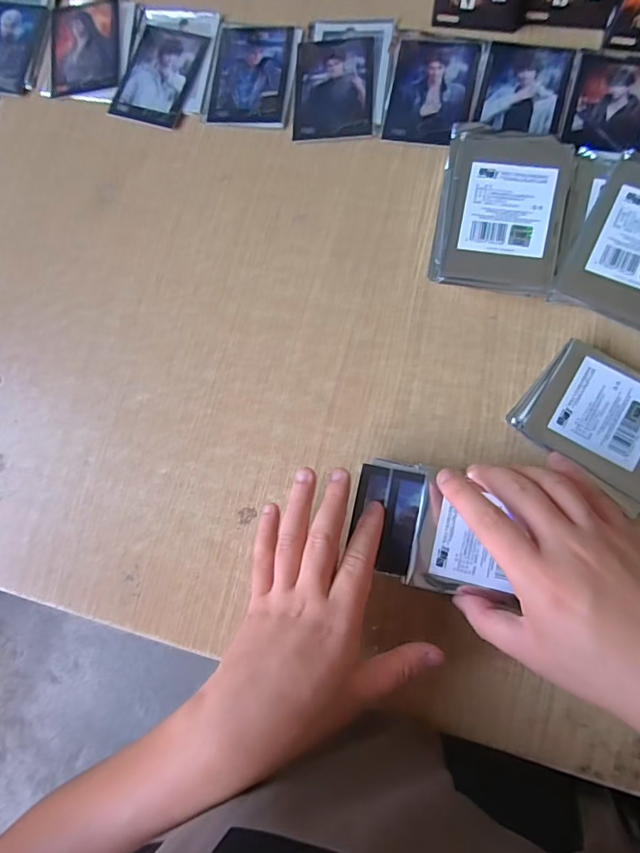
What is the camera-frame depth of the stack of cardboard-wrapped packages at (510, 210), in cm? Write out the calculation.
Edges: (516, 132), (491, 290)
Actual size across the view ~ 12.2 cm
Size in pixels = sqrt((516 - 491)**2 + (290 - 132)**2) = 160 px
Focal length ~ 460 px
Depth = focal length * actual size / size in pixels = 460 * 12.2 / 160 = 35.1 cm
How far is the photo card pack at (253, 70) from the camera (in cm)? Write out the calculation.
Edges: (260, 25), (244, 126)
Actual size across the view ~ 9.3 cm
Size in pixels = sqrt((260 - 244)**2 + (126 - 25)**2) = 102 px
Depth = focal length * actual size / size in pixels = 460 * 9.3 / 102 = 41.9 cm
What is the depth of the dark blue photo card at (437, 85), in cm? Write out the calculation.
Edges: (443, 40), (421, 143)
Actual size across the view ~ 9.1 cm
Size in pixels = sqrt((443 - 421)**2 + (143 - 40)**2) = 105 px
Depth = focal length * actual size / size in pixels = 460 * 9.1 / 105 = 39.9 cm
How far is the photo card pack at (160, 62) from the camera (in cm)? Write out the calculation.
Edges: (184, 11), (143, 123)
Actual size across the view ~ 11.1 cm
Size in pixels = sqrt((184 - 143)**2 + (123 - 11)**2) = 119 px
Depth = focal length * actual size / size in pixels = 460 * 11.1 / 119 = 42.9 cm
